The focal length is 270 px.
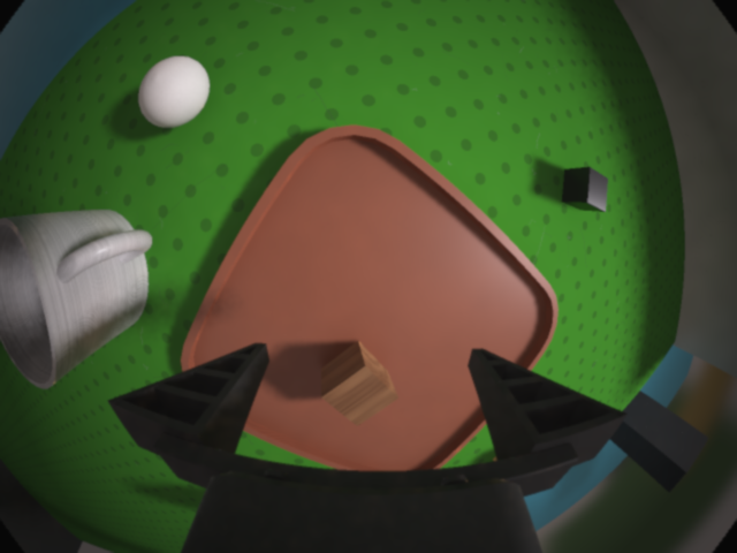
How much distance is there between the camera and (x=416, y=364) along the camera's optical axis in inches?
7.12

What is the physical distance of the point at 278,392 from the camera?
170 mm

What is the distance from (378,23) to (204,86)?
0.118 m

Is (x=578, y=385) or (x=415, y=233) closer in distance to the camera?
(x=415, y=233)

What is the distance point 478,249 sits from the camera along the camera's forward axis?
16.9cm

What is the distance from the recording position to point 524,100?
0.502 feet

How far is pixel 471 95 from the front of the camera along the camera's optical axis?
5.81 inches

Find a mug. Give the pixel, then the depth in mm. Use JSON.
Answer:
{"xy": [80, 298], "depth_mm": 77}

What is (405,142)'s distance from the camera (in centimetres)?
15.0

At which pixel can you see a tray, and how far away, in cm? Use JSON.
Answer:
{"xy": [378, 288], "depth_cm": 16.4}

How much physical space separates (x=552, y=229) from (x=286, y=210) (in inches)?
7.59

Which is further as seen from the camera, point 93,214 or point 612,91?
point 612,91

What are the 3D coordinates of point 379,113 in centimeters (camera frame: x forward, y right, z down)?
(14.3, 0.7, -9.7)

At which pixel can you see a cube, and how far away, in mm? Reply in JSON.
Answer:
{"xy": [585, 189], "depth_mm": 150}

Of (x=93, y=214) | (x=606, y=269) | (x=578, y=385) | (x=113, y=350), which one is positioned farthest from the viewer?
(x=578, y=385)

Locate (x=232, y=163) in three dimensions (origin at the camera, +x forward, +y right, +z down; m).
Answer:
(0.137, -0.079, -0.066)

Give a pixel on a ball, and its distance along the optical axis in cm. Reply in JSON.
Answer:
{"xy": [174, 91], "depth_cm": 8.9}

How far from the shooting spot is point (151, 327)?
0.487 ft

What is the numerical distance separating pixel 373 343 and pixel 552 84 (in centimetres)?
25.3

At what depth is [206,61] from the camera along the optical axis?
0.116 metres

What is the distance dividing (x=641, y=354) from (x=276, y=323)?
19.60 inches
